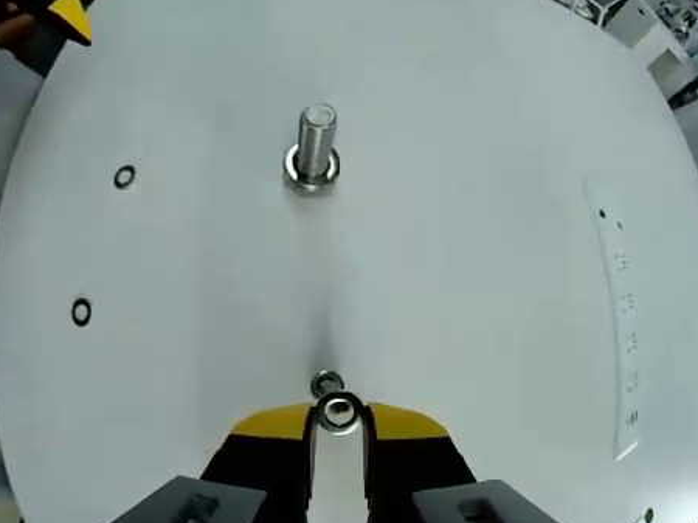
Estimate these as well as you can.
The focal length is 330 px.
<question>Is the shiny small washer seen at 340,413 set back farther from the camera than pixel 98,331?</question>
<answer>nope</answer>
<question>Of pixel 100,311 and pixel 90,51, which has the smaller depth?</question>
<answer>pixel 100,311</answer>
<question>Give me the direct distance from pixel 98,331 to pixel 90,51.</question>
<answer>11.7 inches</answer>
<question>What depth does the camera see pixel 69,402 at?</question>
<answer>5.8 inches</answer>
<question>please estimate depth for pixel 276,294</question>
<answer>7.5 inches</answer>
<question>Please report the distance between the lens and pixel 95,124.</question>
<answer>7.7 inches</answer>
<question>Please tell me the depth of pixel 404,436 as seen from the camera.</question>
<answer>3.2 inches</answer>
